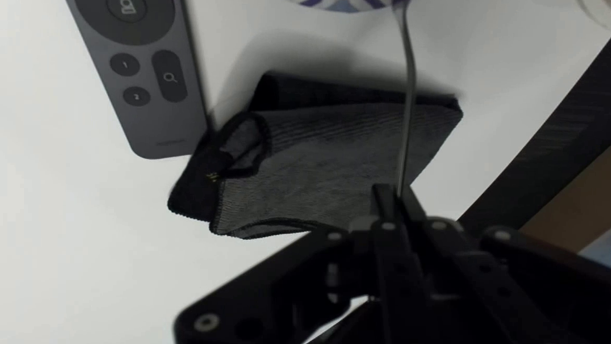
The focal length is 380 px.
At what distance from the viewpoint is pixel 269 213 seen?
0.303 metres

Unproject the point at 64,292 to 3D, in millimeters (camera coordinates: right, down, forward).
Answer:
(-213, 107, 350)

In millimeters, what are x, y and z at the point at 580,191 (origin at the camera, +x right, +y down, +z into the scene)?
(1526, 111, 2075)

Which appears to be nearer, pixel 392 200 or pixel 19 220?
pixel 392 200

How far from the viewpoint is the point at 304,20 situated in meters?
0.199

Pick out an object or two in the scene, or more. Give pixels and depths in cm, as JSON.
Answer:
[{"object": "cloth", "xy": [317, 162], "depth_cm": 26.8}, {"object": "remote", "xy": [155, 98], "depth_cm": 21.0}]

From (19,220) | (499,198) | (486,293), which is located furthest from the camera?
(499,198)

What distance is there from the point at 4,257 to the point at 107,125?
15.9cm

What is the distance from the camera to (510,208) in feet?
7.238

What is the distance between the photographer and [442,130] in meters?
0.254

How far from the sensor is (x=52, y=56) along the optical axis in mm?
187

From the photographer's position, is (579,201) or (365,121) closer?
(365,121)

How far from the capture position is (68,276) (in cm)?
33.2

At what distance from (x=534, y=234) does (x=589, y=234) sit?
374 millimetres

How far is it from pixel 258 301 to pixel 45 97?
17.8 cm

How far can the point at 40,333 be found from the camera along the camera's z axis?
1.305 feet

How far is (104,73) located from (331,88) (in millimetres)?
118

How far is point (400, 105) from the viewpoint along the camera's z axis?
0.751 feet
